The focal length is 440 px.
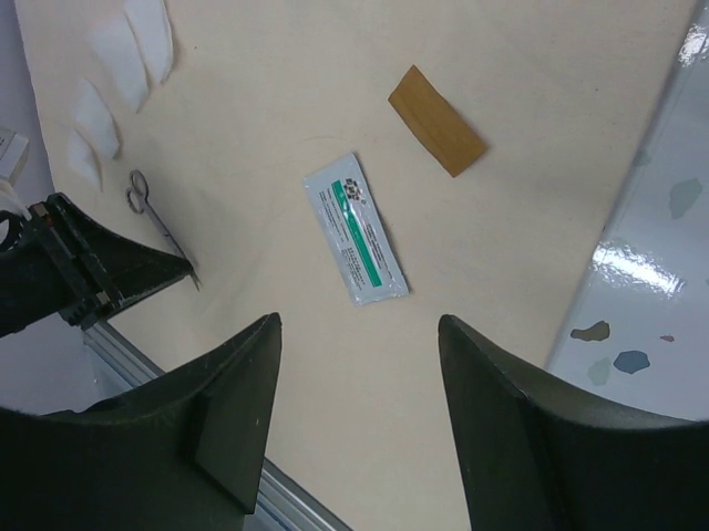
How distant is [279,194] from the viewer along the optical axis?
1.027 ft

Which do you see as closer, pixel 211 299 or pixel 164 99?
pixel 164 99

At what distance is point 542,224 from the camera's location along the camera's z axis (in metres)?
0.21

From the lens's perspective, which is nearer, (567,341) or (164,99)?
(567,341)

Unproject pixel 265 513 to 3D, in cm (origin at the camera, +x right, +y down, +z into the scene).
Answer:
(-11.4, 28.1, 50.2)

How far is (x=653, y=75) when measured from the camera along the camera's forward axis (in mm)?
167

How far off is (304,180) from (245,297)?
5.38 inches

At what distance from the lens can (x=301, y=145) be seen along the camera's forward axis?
285mm

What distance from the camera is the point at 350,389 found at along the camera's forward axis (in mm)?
338

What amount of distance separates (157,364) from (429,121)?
0.47 metres

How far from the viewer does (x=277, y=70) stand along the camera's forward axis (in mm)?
276

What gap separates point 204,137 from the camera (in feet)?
1.13

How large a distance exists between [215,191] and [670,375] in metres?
0.33

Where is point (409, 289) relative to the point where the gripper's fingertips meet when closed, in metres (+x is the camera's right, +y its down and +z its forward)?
(0.030, -0.007, 0.122)

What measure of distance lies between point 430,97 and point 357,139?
5.3cm

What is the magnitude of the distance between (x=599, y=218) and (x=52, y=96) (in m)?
0.56

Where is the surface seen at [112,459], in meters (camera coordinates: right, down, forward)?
(-0.029, 0.022, 0.050)

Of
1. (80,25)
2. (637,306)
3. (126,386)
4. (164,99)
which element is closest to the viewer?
(637,306)

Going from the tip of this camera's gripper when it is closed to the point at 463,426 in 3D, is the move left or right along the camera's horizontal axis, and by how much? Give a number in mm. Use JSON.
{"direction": "right", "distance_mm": 28}

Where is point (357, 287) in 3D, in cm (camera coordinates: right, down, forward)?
(-0.4, 1.0, 29.4)

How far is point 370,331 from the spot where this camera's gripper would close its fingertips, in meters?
0.16

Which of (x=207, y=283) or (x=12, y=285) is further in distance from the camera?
(x=207, y=283)

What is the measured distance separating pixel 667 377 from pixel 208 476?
213 mm

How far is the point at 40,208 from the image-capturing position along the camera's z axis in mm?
318

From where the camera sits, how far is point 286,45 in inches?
10.47

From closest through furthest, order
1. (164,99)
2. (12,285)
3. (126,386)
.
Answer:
(12,285)
(164,99)
(126,386)

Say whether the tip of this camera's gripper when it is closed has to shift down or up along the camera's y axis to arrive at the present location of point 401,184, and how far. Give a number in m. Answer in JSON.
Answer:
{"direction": "up", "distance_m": 0.068}
